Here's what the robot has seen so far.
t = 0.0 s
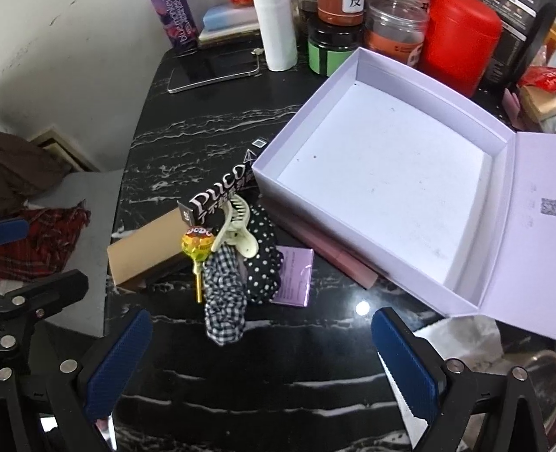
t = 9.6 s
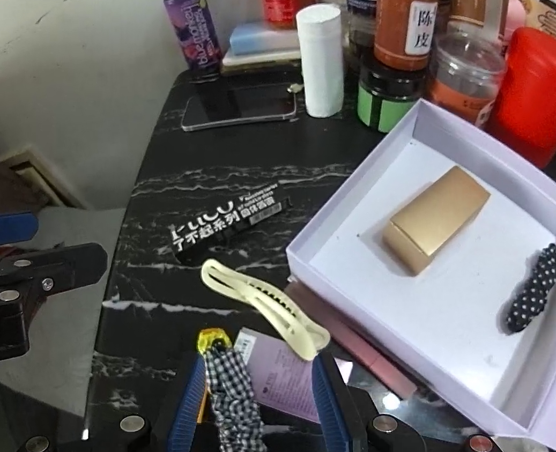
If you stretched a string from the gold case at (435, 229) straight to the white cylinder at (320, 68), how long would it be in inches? 7.9 inches
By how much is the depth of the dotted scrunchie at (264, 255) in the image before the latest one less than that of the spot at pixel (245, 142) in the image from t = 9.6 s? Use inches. 6.4 inches
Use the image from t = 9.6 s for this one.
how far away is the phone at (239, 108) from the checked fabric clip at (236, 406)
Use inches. 13.3 inches
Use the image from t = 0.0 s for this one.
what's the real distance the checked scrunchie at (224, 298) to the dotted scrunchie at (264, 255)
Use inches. 1.8 inches
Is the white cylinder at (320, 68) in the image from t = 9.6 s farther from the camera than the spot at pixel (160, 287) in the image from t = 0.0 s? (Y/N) Y
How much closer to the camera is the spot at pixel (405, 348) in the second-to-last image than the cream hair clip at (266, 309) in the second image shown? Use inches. 6.5 inches
